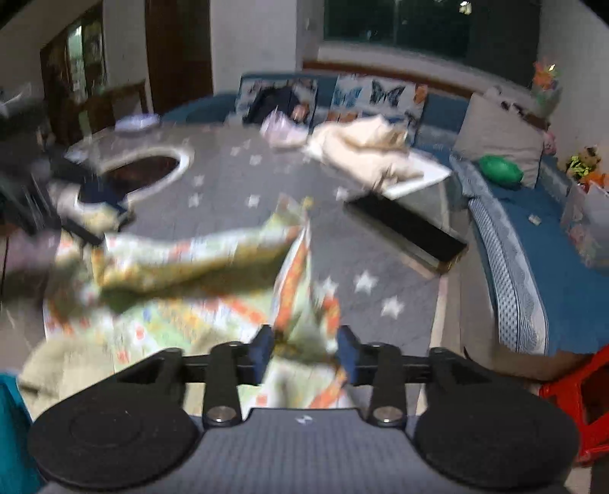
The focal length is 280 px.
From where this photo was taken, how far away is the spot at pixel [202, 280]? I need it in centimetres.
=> 25.7 centimetres
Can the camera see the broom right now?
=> no
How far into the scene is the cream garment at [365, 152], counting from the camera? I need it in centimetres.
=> 47.7 centimetres
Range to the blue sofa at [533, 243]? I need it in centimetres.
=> 82.9 centimetres
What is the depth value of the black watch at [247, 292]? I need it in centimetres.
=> No black watch in view, so I can't say.
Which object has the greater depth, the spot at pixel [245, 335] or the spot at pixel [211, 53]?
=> the spot at pixel [211, 53]
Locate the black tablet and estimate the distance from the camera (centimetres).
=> [404, 228], 33.0 centimetres
